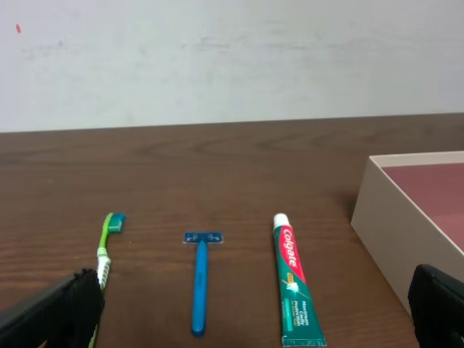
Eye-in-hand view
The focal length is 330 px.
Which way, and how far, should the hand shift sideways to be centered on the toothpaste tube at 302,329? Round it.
right by 0.04 m
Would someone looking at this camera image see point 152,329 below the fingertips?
yes
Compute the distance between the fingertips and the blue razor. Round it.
0.26 m
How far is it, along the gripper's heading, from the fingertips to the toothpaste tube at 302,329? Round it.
0.10 m
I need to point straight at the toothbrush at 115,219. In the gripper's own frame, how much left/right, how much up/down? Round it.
left by 0.15 m, down by 0.14 m
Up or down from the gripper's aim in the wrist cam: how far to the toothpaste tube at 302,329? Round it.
down by 0.16 m
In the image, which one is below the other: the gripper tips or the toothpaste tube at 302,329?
the toothpaste tube at 302,329
